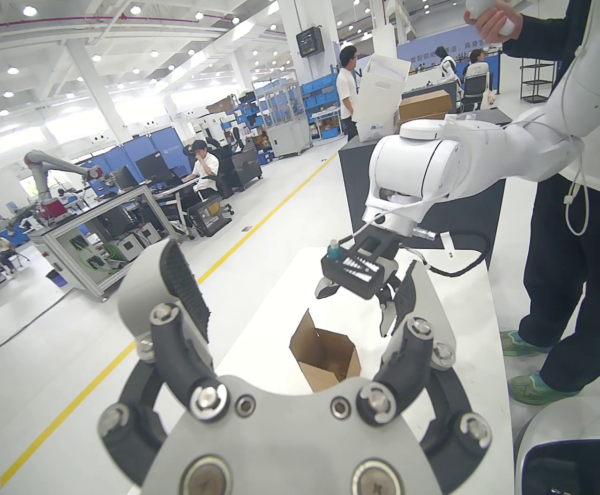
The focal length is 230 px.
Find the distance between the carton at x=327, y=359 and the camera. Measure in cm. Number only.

49

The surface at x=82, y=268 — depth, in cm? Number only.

234

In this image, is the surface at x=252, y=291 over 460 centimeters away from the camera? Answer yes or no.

no

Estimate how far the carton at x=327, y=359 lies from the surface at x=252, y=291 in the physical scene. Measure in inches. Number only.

57

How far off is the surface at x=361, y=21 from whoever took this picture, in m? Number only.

5.52

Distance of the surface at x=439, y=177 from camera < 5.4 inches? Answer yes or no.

no

